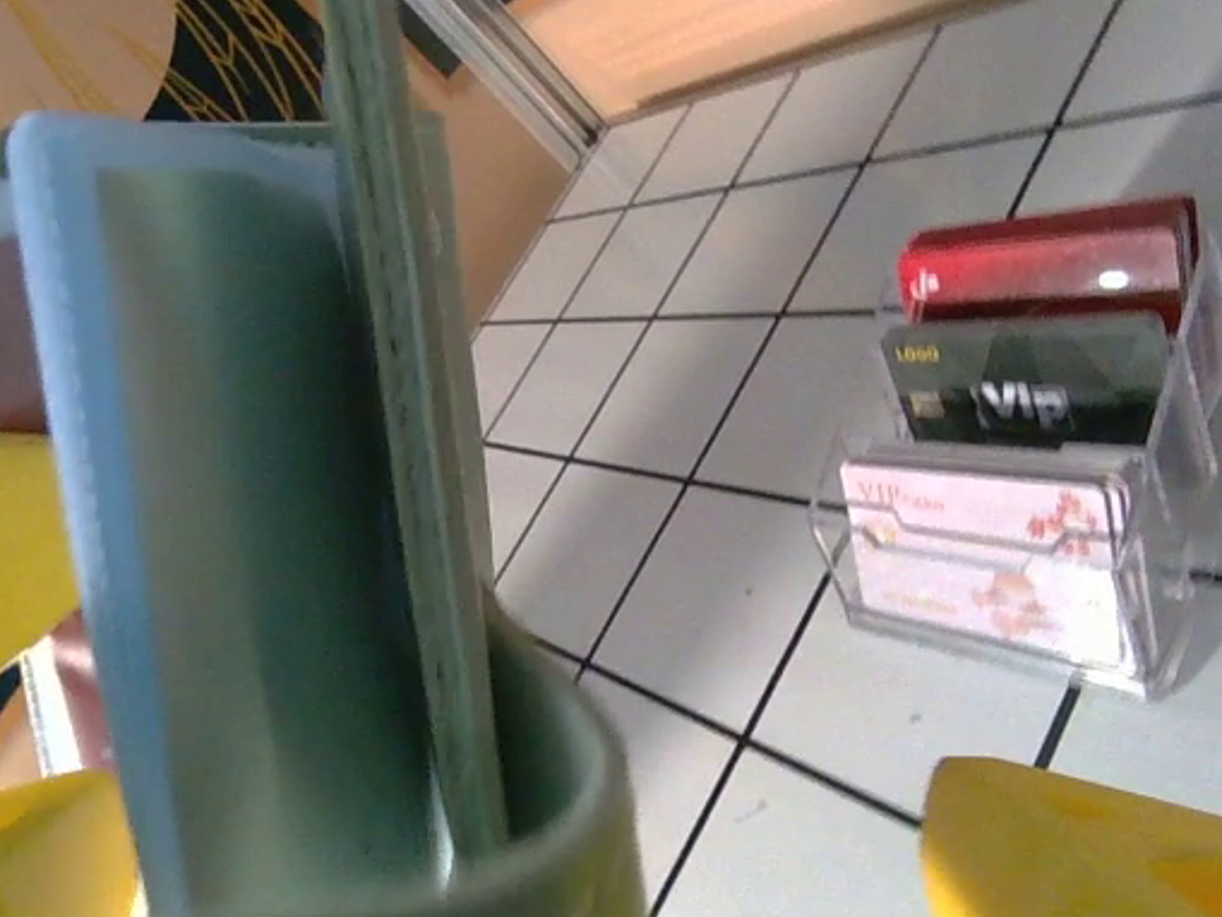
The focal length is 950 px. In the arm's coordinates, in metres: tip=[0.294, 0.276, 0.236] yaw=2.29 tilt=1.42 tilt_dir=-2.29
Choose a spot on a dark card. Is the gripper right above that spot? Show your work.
Dark card: pixel (980, 382)
Spot straight below the gripper: (524, 816)
Gap right in the image ≈ 0.057 m
Gap up in the image ≈ 0.200 m
Image right, in the arm's axes = (cos(yaw), sin(yaw)) = (cos(2.29), sin(2.29)) = (-0.659, 0.752)
Image up, in the arm's axes = (-sin(yaw), cos(yaw)) = (-0.752, -0.659)
Move = gap right × image right + gap up × image up = 0.057 × (-0.659, 0.752) + 0.200 × (-0.752, -0.659) = (-0.188, -0.089) m
New position = tip + move = (0.294, 0.276) + (-0.188, -0.089) = (0.106, 0.187) m
Length of the move = √((-0.188)² + (-0.089)²) = 0.208 m
Lined up (within 0.02 m)? 0.208 ≥ 0.02, so no
